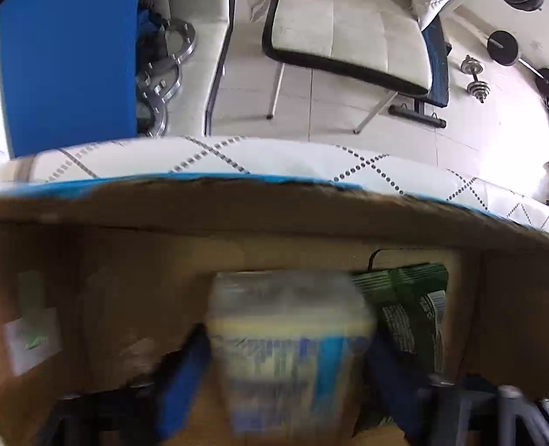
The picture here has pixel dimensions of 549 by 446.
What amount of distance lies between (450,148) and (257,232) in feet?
4.122

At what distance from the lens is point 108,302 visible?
0.146m

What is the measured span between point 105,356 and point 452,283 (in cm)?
27.5

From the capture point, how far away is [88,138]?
39.4 cm

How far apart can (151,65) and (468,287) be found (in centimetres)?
62.8

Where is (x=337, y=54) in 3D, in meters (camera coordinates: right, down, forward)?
(0.136, -0.392, 0.508)

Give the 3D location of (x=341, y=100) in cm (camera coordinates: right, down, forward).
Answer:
(25.7, -49.8, 95.7)

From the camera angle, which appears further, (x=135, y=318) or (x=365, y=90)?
(x=365, y=90)

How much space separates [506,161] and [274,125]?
53.80 inches

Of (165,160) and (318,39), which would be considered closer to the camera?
(165,160)

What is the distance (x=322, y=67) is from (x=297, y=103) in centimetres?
40.9

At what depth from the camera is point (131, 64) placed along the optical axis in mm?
364

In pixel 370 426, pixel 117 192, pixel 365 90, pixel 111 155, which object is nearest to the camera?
pixel 117 192

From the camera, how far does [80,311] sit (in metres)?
0.139

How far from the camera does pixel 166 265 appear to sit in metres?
0.152

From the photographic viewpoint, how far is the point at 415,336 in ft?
0.408

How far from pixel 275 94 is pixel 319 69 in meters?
0.246

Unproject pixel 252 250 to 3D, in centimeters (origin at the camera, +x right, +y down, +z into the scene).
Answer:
(-1.3, 1.6, 15.9)

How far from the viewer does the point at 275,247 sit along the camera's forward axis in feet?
0.527

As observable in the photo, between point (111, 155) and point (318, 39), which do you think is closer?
point (111, 155)

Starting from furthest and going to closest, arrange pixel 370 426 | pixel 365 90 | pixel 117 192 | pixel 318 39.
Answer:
pixel 365 90, pixel 318 39, pixel 370 426, pixel 117 192

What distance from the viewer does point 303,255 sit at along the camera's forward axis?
0.533ft

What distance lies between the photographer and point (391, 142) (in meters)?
0.976
